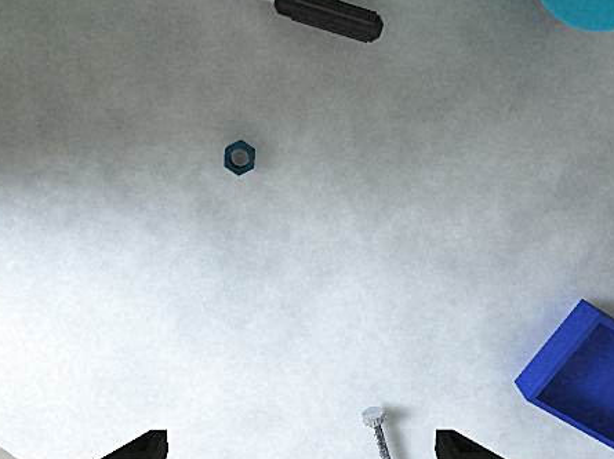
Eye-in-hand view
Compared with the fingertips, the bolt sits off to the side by 2 in right.
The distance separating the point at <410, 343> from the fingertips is 10 in.
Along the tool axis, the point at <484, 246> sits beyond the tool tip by 9 in.
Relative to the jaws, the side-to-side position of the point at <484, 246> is 4 in right.
